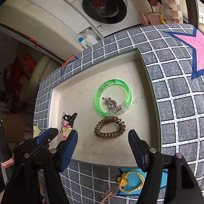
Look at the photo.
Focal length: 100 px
Determine whether point (100,125) is located at a distance greater than 9 cm from the camera.
yes

Determine whether point (166,63) is located at a distance greater than 10 cm from the camera.
yes

Determine whether point (42,75) is located at a distance greater than 50 cm from the camera.
yes

Determine whether point (147,67) is located at a distance greater than 30 cm from the camera.
no

Determine whether point (126,176) is located at a distance greater than 5.7 cm from the camera.
yes

Determine whether point (77,62) is located at a distance greater than 60 cm from the camera.
no

How far into the scene is point (139,157), counting from the camera in cm? A rough figure will do.
7 cm

Measure how far point (166,63) and point (100,125) are from each other. Answer in cm. A rough figure will do.
19 cm

